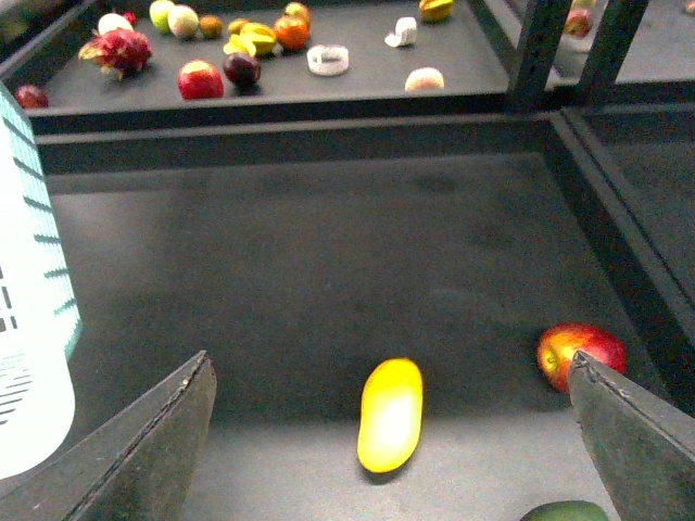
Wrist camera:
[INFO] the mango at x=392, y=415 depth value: 42.6 centimeters
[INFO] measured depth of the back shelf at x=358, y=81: 95.7 centimeters
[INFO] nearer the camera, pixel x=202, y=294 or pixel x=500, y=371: Pixel x=500, y=371
